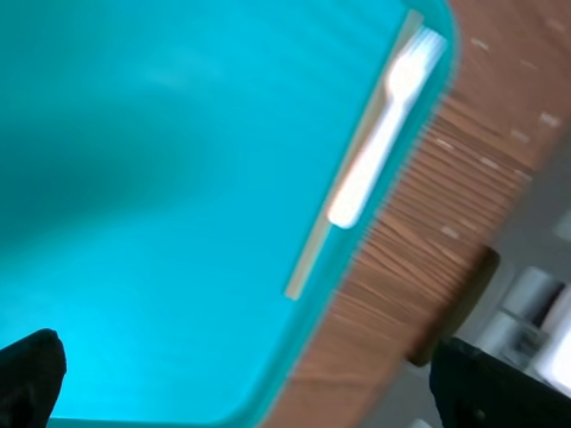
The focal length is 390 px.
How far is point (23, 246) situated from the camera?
0.738 ft

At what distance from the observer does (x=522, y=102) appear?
385 mm

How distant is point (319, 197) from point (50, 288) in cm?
20.5

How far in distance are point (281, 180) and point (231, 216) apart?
47 mm

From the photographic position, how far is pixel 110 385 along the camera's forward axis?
0.29 m

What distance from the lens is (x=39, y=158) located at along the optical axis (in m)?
0.21

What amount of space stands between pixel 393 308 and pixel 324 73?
0.822 ft

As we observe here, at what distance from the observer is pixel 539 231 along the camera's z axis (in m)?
0.41

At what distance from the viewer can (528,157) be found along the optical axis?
0.42 meters

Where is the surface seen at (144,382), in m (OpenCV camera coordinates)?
(-0.114, 0.136, 0.300)

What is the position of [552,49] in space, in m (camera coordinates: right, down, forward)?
(0.244, -0.151, 0.377)

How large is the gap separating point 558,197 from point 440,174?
13.3 cm

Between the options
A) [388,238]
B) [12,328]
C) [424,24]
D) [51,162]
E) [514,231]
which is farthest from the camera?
[514,231]

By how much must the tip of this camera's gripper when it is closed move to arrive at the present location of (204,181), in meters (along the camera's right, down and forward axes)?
(-0.047, -0.057, 0.170)

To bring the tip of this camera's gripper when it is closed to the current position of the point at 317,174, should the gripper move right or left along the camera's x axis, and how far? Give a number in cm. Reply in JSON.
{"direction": "right", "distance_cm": 3.4}

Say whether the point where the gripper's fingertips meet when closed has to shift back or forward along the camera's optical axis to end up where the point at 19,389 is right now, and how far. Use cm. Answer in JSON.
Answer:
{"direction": "back", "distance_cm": 2.2}

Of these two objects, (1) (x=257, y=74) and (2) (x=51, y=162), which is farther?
(1) (x=257, y=74)

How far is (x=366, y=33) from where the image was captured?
0.28 meters

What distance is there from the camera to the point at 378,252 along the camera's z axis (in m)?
0.37

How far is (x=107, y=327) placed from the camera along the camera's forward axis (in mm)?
270

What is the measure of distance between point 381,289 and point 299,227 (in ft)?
0.42

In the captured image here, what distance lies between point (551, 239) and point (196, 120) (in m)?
0.36

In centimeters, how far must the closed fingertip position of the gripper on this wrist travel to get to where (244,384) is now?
28.4

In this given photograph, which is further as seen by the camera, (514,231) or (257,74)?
(514,231)

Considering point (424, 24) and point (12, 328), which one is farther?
point (424, 24)

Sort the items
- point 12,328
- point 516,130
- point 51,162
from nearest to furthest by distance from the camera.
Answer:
1. point 51,162
2. point 12,328
3. point 516,130

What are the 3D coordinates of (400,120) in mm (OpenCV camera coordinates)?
(89, -73, 310)
